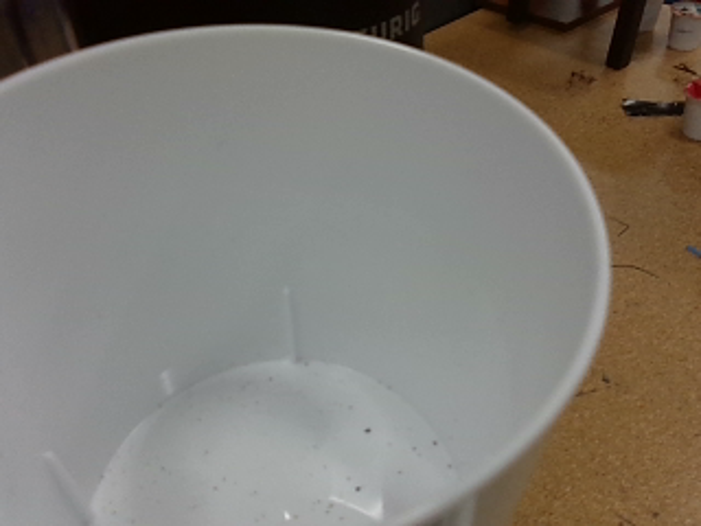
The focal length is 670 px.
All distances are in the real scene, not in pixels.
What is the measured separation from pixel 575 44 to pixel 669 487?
60.6cm

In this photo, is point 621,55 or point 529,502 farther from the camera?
point 621,55

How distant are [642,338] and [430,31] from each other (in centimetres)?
57.7

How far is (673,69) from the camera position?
761mm

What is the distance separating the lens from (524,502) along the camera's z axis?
1.223 feet

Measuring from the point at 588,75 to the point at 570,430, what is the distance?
491 millimetres

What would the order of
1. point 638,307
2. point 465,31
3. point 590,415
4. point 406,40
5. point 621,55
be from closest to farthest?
point 406,40 < point 590,415 < point 638,307 < point 621,55 < point 465,31

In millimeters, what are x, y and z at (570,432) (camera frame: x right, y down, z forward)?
(126, 102, 405)

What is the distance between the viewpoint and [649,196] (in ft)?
1.91

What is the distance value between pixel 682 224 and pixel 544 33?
0.40 m

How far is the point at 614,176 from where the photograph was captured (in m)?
0.61

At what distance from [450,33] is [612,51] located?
211 mm

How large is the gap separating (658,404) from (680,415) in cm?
1.3

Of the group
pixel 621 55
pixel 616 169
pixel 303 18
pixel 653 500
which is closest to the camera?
pixel 303 18

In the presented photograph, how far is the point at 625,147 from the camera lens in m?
0.64

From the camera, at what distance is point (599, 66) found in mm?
778

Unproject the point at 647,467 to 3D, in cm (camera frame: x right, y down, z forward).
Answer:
(16.3, 11.7, 38.5)

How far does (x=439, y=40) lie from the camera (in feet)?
2.84

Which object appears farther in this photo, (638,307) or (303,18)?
(638,307)

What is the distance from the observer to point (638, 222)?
1.822 ft

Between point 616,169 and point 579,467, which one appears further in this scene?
point 616,169

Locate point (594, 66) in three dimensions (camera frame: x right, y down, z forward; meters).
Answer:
(0.269, -0.225, 0.779)

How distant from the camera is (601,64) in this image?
2.560 ft
